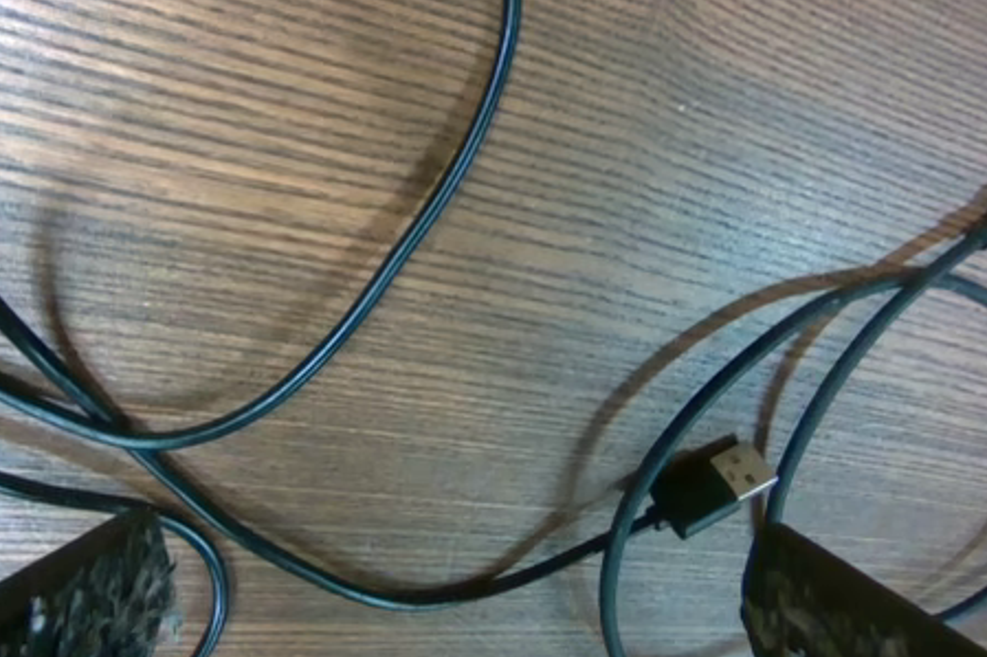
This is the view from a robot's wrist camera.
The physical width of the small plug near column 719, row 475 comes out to 1.6 cm.
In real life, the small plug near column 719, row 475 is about 3.1 cm long.
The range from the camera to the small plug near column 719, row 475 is 17.2 cm.
